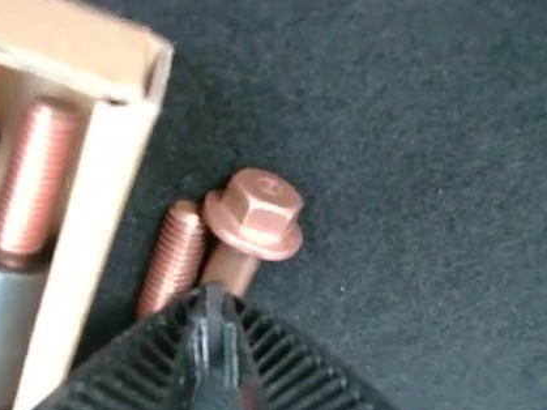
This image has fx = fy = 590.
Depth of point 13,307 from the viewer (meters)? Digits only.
0.126
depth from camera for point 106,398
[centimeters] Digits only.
9.0
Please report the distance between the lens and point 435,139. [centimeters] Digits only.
14.8
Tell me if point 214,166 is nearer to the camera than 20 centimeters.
Yes.
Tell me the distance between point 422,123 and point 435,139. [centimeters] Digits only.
0.6
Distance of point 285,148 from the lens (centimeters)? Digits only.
14.5
